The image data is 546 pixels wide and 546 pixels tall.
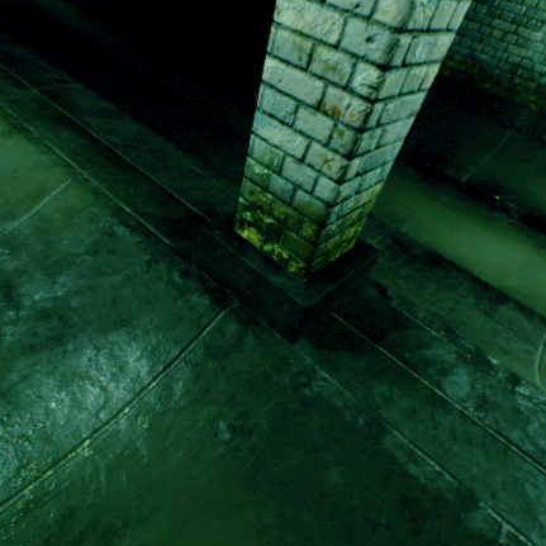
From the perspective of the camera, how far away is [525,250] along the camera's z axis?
3.92 m

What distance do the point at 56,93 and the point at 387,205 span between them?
299 centimetres

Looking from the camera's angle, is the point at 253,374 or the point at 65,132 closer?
the point at 253,374

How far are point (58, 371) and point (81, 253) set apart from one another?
0.62m

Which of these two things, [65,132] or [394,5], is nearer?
[394,5]

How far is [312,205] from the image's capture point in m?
1.51

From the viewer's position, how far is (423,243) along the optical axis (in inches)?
141

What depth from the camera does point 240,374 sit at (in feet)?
5.41

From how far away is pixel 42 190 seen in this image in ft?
7.35

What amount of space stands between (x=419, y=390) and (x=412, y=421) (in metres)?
0.16

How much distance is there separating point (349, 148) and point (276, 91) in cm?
34

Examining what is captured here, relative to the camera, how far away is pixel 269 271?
1.69 m

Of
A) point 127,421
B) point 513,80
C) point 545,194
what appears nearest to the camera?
point 127,421

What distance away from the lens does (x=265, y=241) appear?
1742mm

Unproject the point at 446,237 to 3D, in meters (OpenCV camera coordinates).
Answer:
(1.56, -0.32, 3.75)

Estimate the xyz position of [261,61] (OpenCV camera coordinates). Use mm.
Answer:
(-191, -3206, 6178)

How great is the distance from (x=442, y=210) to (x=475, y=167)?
1108 mm

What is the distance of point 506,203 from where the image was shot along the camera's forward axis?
14.3 ft

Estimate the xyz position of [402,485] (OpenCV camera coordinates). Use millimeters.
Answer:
(441, 734, 1414)

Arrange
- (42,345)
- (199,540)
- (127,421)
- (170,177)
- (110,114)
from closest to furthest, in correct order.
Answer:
(199,540) → (127,421) → (42,345) → (170,177) → (110,114)

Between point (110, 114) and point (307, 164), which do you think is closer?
point (307, 164)

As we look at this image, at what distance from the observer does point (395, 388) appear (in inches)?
66.6

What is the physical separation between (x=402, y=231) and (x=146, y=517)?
303 centimetres
